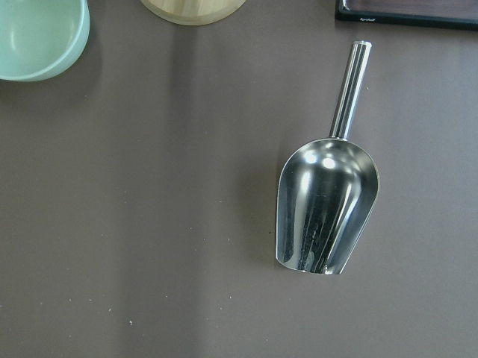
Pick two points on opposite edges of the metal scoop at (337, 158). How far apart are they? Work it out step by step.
Physical size ≈ 7.6 cm
Edge pixels: (302, 145), (377, 173)
Apparent size = √((377 − 302)² + (173 − 145)²) = 80 px
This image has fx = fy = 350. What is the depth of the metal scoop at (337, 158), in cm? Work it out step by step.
Distance = focal length × physical size ÷ apparent size = 350 × 7.6 ÷ 80 = 33.2 cm
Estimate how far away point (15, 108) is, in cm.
38.4
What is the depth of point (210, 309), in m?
0.380
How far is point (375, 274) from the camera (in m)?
0.376
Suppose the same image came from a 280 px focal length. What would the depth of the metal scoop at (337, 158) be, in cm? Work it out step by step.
Distance = focal length × physical size ÷ apparent size = 280 × 7.6 ÷ 80 = 26.6 cm
